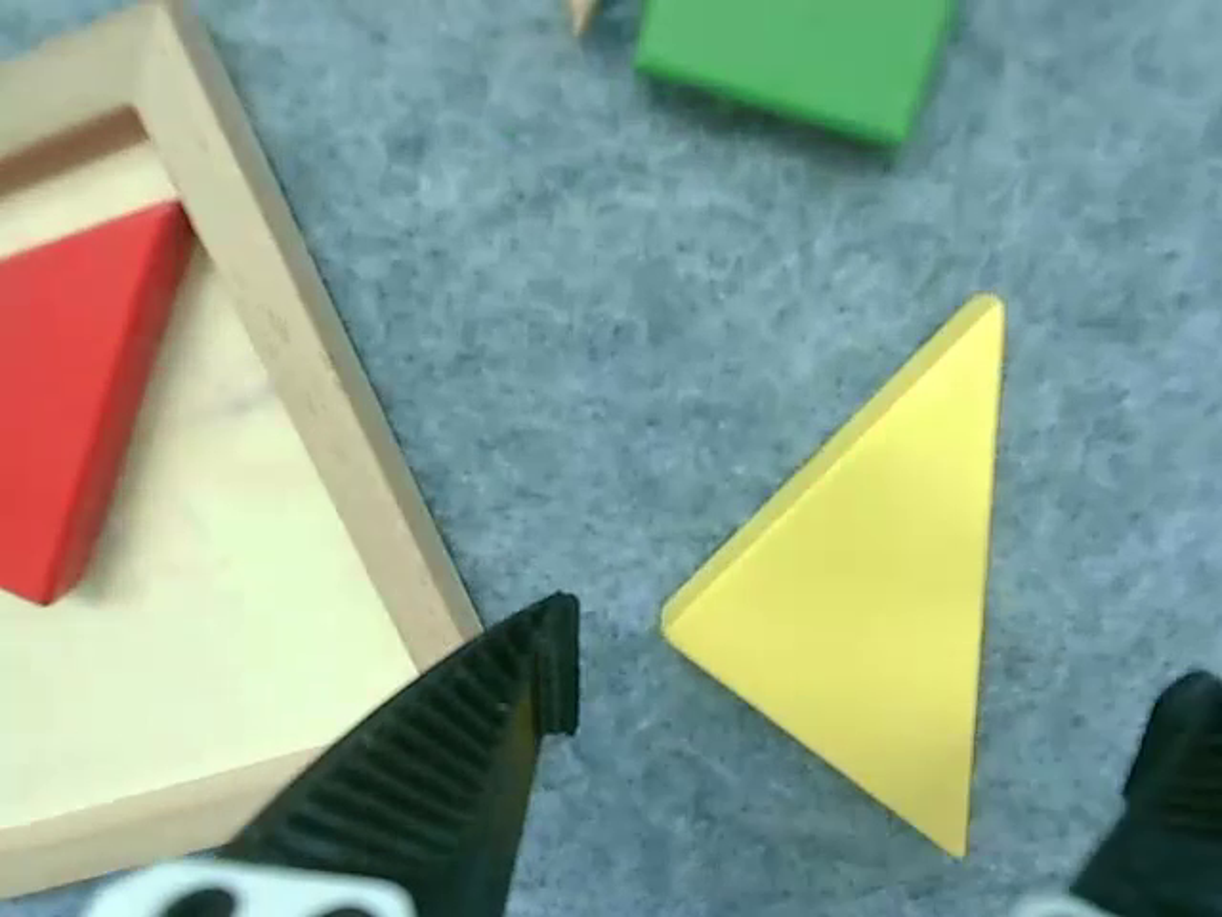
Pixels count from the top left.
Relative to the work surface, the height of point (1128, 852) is 62mm.
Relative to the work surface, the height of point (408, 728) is 47mm.
